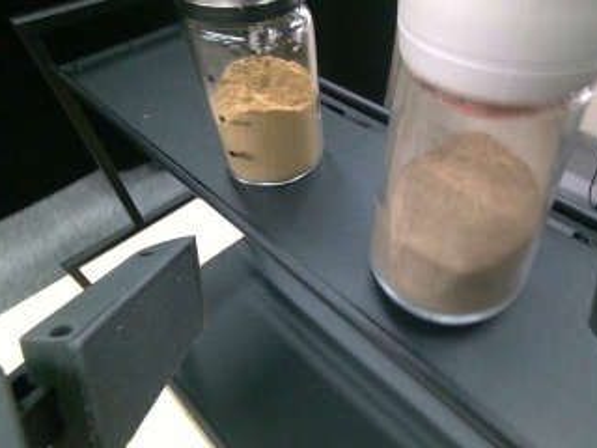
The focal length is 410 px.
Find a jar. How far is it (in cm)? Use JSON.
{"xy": [250, 42], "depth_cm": 21.4}
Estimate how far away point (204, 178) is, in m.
0.281
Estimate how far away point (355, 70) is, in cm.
166.6
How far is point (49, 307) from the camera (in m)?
0.519
